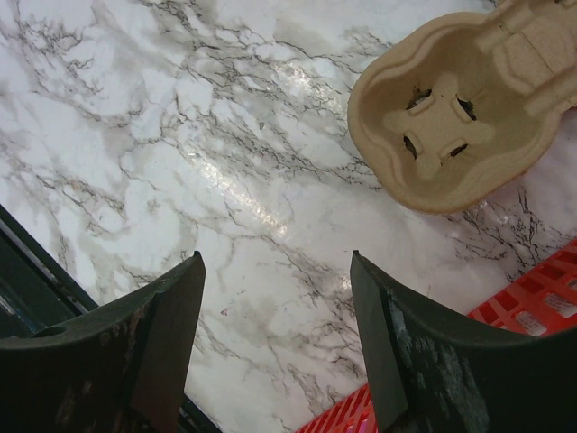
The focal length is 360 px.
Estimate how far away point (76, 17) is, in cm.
36.2
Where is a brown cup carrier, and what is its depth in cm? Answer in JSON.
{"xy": [460, 107], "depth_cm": 24.0}
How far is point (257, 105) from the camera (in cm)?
31.6
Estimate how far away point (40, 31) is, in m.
0.378
